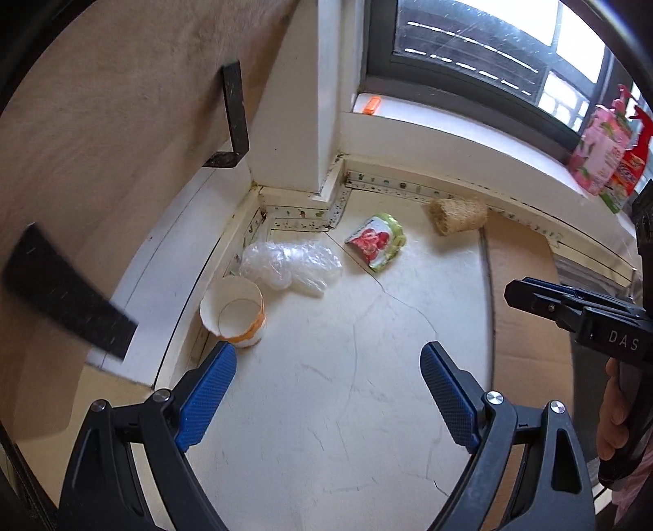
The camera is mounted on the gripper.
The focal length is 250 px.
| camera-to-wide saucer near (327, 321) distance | not in the image |
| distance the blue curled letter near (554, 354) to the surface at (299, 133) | not visible |
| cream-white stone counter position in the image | (327, 409) |
